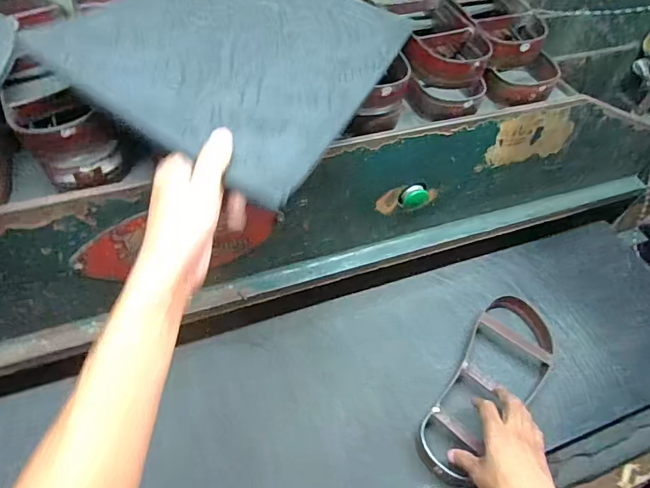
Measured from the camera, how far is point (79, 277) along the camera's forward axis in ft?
1.662

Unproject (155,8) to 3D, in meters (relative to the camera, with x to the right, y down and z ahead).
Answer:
(-0.176, -0.245, 0.454)

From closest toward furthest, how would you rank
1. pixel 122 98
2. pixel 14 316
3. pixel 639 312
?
pixel 122 98 → pixel 14 316 → pixel 639 312

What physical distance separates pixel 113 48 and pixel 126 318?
0.825ft

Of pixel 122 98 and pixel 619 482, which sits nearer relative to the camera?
pixel 122 98

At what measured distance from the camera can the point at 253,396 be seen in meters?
0.624

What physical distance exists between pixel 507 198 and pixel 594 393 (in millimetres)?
319

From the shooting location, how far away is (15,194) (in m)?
0.462

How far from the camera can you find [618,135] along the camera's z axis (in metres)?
0.704

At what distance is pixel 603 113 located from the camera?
2.111 ft

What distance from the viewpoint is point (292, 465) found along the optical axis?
57.3cm

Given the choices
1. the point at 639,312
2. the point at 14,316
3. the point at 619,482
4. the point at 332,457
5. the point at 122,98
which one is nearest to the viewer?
the point at 122,98

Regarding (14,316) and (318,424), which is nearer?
(14,316)

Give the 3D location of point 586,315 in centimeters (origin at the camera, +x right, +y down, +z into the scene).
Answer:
(43.7, 11.9, 75.4)

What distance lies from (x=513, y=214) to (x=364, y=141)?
0.372 m

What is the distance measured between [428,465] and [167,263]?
0.454 meters

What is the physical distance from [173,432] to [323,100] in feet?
1.512

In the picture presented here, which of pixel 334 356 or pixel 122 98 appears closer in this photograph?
pixel 122 98

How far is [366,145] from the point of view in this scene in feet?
1.713

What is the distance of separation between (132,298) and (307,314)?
40.2 cm

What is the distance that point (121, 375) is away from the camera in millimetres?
310

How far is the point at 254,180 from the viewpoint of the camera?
0.363 meters

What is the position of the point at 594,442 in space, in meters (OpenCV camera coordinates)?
(0.386, 0.284, 0.649)
